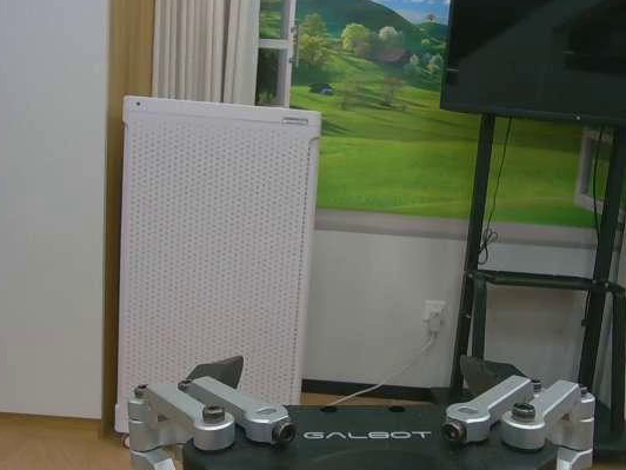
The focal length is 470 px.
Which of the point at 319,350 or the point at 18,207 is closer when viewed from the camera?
the point at 18,207

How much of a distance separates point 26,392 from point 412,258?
1423 mm

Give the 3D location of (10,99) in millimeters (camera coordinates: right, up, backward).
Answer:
(-869, 387, -1372)

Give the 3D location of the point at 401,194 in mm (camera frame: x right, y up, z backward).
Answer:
(354, 157, -1846)

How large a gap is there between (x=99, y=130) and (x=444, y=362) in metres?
1.528

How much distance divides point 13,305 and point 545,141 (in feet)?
6.411

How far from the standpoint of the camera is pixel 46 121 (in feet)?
4.509

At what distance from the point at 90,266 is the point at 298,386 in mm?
721

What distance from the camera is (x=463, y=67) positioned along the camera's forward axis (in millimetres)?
1540

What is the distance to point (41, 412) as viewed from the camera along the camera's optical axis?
1452 mm

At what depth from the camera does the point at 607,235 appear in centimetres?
171.4

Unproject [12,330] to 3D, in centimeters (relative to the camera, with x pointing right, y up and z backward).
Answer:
(-92.3, -29.4, -143.2)

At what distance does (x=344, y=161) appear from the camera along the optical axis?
1.842 metres

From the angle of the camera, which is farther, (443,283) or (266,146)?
(443,283)

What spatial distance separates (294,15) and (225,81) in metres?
0.393

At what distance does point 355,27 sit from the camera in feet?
5.899

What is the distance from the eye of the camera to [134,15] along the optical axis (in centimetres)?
152.3

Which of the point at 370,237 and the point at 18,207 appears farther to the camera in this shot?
the point at 370,237

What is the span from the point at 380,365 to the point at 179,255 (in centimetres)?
99.4

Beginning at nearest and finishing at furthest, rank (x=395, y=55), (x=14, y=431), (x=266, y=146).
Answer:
1. (x=266, y=146)
2. (x=14, y=431)
3. (x=395, y=55)

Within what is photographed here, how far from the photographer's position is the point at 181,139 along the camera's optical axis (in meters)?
1.337

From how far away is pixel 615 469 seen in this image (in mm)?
1470

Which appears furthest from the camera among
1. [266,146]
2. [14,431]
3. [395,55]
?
[395,55]
